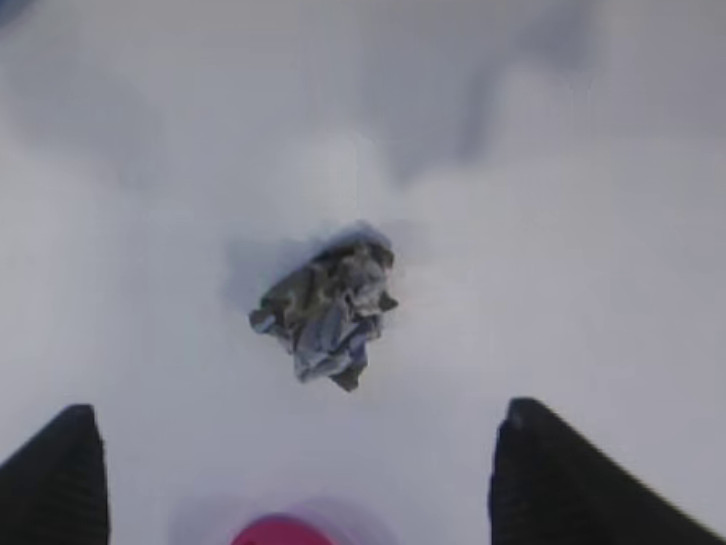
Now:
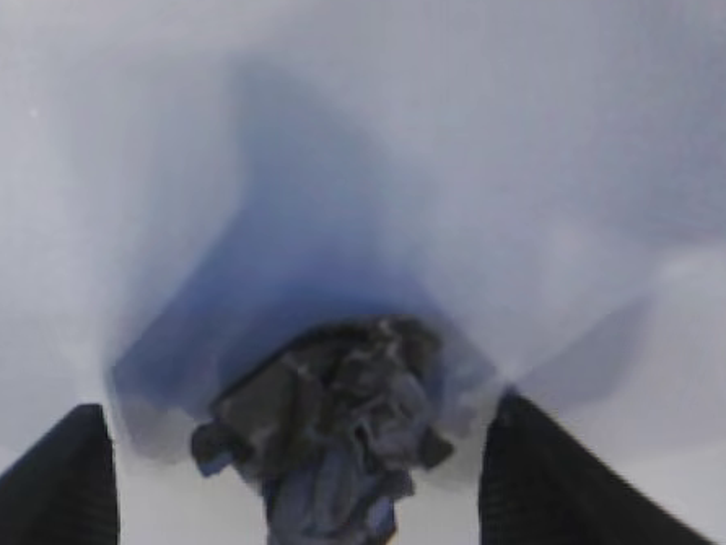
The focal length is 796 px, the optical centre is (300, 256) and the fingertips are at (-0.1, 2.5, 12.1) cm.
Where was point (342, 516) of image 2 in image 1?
[337, 343]
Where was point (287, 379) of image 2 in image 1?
[307, 272]
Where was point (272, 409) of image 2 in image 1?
[301, 280]
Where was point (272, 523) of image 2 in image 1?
[297, 350]
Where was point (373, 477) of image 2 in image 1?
[354, 324]
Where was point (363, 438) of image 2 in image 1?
[349, 300]
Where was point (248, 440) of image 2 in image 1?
[285, 299]
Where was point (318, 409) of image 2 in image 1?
[325, 285]
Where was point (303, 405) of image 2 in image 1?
[317, 282]
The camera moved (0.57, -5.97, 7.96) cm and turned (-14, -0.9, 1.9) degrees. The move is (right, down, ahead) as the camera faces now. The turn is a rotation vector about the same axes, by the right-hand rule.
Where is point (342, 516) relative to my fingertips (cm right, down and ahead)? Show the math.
Same point in image 1: (337, 343)
Lens distortion: small
Corrected for the turn = (337, 343) rotated by (14, 0.9, -1.9) degrees = (349, 146)
Shift in y = 146 - 516 = -370 px
Pixels from centre = 146 - 256 = -110 px
Depth = (focal length × move down - pixels from centre × move ahead) / shift = (796 × (-5.97) - (-110) × 7.96) / (-370) = (-4752.12 - (-875.6)) / (-370) = -3876.52 / (-370) = 10.5 cm
Right of the camera = (x - centre x) × depth / focal length = (342 - 300) × 10.5 / 796 = 0.6 cm
Down from the camera = (y - centre y) × depth / focal length = (516 - 256) × 10.5 / 796 = 3.4 cm
Offset = (right, down, depth) - fingertips = (0.6, 3.4, 10.5) - (-0.1, 2.5, 12.1) = (0.7, 0.9, -1.6) cm
Would closing now pinch that exact spot? yes
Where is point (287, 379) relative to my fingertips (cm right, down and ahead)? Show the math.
Same point in image 1: (307, 272)
Lens distortion: small
Corrected for the turn = (307, 272) rotated by (14, 0.9, -1.9) degrees = (317, 74)
Shift in y = 74 - 379 = -305 px
Pixels from centre = 74 - 256 = -182 px
Depth = (focal length × move down - pixels from centre × move ahead) / shift = (796 × (-5.97) - (-182) × 7.96) / (-305) = (-4752.12 - (-1448.72)) / (-305) = -3303.4 / (-305) = 10.8 cm
Right of the camera = (x - centre x) × depth / focal length = (287 - 300) × 10.8 / 796 = -0.2 cm
Down from the camera = (y - centre y) × depth / focal length = (379 - 256) × 10.8 / 796 = 1.7 cm
Offset = (right, down, depth) - fingertips = (-0.2, 1.7, 10.8) - (-0.1, 2.5, 12.1) = (-0.1, -0.8, -1.3) cm
Would closing now pinch that exact spot? maybe
